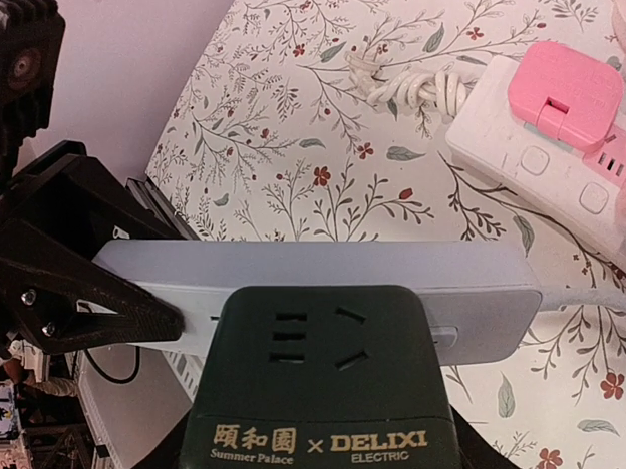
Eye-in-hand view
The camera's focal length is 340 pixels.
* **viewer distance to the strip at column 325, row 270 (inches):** 4.1
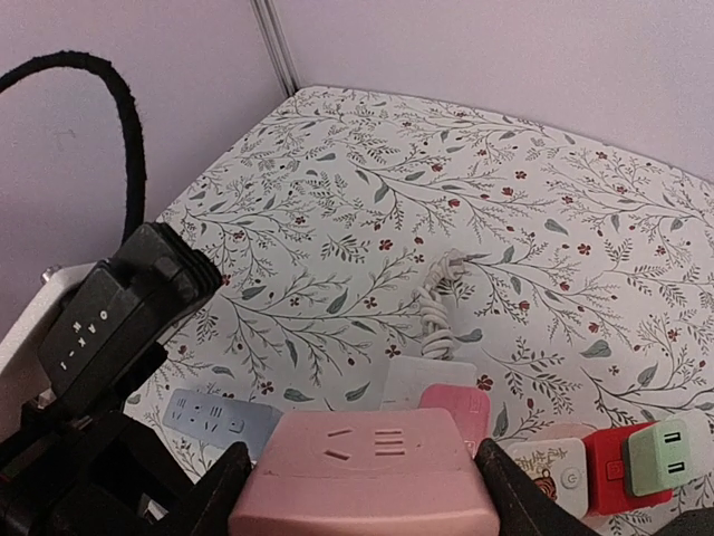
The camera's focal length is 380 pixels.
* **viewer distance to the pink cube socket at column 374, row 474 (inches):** 3.2
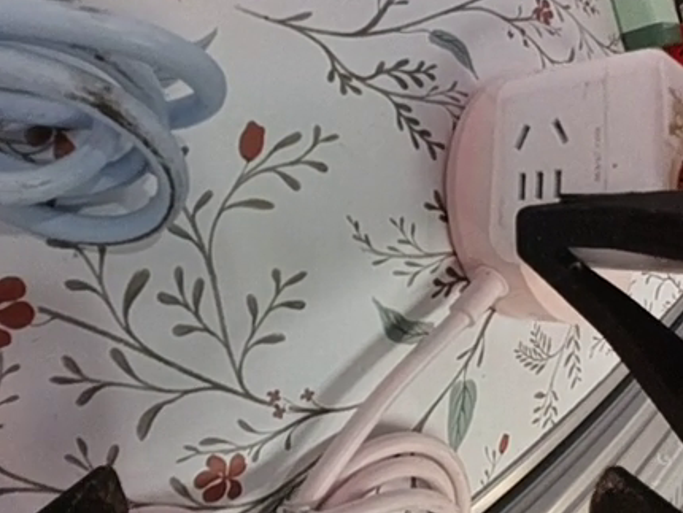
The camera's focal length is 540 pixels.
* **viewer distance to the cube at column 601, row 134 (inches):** 5.1
